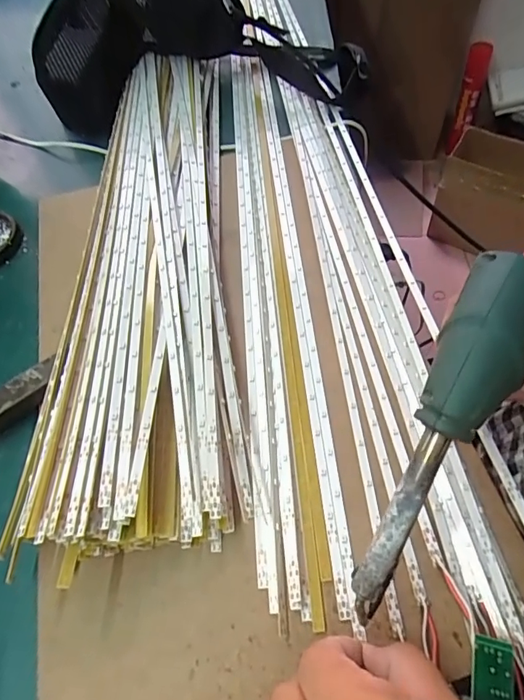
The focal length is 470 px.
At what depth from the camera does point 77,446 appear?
10.34 inches

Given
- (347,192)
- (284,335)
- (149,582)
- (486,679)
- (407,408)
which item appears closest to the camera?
(486,679)

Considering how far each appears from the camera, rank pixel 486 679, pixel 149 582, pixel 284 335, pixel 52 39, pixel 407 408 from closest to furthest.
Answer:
pixel 486 679, pixel 149 582, pixel 407 408, pixel 284 335, pixel 52 39

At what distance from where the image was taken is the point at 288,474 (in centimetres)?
28.1

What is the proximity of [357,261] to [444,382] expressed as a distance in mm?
174

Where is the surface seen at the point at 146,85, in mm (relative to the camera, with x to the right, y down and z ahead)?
(-114, -262, 464)

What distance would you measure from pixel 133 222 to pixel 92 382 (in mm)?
143

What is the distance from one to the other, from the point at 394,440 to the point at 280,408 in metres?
0.074

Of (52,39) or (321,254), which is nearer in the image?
(321,254)

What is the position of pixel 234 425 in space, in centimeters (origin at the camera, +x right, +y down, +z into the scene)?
(-1.7, 4.8, 29.9)

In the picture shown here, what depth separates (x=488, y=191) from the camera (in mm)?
993

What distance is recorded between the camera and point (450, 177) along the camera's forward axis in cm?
99.1

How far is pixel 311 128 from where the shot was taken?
440 millimetres

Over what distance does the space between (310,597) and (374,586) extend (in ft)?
0.161

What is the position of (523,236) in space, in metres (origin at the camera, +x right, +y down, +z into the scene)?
(0.642, -0.278, 1.113)

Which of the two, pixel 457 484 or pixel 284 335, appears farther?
pixel 284 335

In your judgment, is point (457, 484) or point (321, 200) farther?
point (321, 200)

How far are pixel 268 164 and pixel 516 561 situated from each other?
0.365m

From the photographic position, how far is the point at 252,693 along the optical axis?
0.230 meters

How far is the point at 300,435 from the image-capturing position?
0.968ft

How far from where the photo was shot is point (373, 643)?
235 mm

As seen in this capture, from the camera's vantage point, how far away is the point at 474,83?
1.008 m

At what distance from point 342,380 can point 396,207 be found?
949 mm
